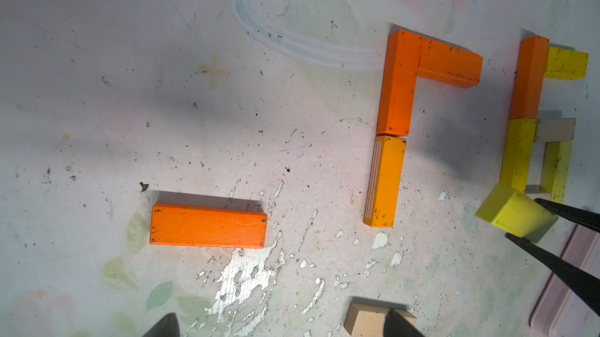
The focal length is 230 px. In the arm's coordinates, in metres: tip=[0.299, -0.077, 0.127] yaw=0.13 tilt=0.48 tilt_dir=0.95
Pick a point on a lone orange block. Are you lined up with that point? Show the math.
Lone orange block: at (208, 225)
Spot straight below the gripper: (240, 236)
Gap right in the picture ≈ -0.025 m
Gap up in the picture ≈ 0.012 m
Picture right, in the arm's axes = (cos(yaw), sin(yaw)) = (cos(0.13), sin(0.13)) = (0.992, 0.130)
Picture up, in the arm's axes = (-sin(yaw), cos(yaw)) = (-0.130, 0.992)
Move = gap right * picture right + gap up * picture up = -0.025 * (0.992, 0.130) + 0.012 * (-0.130, 0.992) = (-0.026, 0.009) m
Target = tip + move = (0.299, -0.077) + (-0.026, 0.009) = (0.273, -0.068) m
Length of the move = sqrt((-0.026)^2 + 0.009^2) = 0.028 m
Lined up (within 0.02 m)? 0.028 >= 0.02, so no
